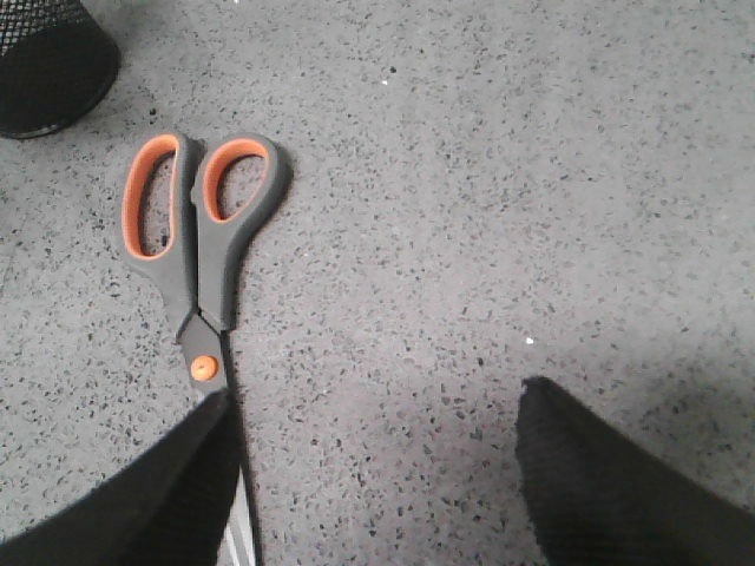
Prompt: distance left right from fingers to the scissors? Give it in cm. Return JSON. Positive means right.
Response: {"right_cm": -7.8}

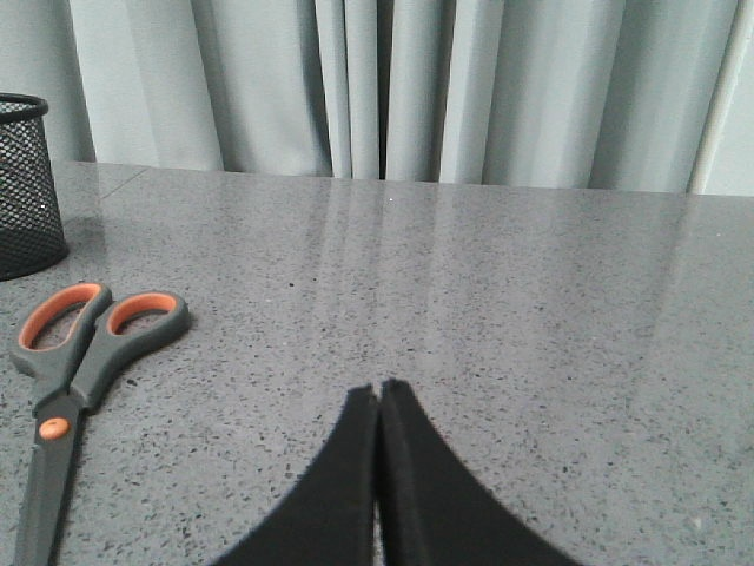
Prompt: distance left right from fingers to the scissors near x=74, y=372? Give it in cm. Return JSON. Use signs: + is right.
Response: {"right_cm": -13.6}

